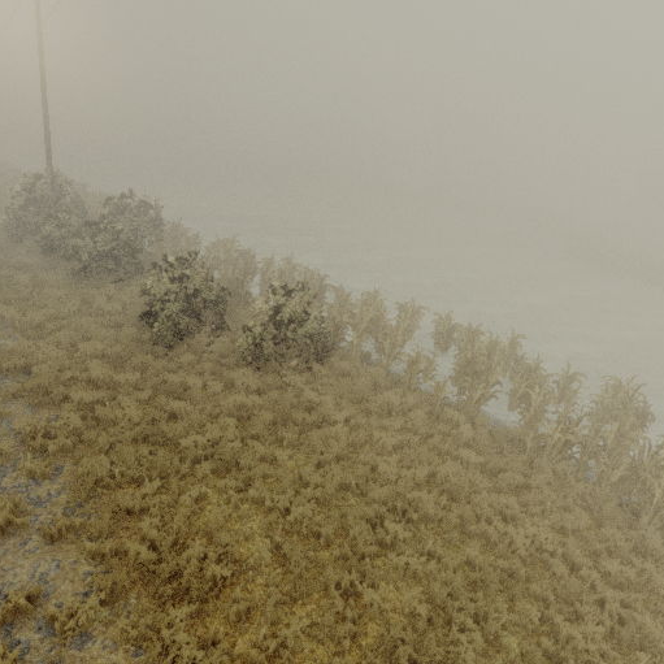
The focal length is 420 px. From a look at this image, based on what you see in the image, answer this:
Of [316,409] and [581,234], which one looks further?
[581,234]

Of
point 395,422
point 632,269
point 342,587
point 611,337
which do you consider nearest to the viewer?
point 342,587

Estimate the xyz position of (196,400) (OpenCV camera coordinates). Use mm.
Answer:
(-3579, 1809, 11037)

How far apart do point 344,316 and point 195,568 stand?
9511mm

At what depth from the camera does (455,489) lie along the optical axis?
30.8 ft

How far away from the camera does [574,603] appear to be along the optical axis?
736 cm

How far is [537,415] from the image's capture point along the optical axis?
11250 mm

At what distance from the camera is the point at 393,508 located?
8.82m

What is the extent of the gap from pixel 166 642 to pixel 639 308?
1284 inches

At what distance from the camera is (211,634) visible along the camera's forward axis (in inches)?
244

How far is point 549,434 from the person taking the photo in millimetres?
10327

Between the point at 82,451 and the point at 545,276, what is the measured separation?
110 feet

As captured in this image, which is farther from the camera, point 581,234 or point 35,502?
point 581,234

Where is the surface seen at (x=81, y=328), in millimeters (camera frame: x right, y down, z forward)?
(-8364, -145, 13819)

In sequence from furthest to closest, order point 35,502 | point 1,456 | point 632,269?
point 632,269
point 1,456
point 35,502

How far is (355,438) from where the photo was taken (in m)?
10.7

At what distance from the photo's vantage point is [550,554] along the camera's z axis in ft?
27.5

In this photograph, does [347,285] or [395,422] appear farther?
[347,285]

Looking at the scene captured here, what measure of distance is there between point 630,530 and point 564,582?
252 cm

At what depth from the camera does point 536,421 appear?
11294 millimetres

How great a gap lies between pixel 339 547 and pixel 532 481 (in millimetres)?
5027

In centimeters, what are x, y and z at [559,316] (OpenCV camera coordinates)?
(1309, -93, 2400)
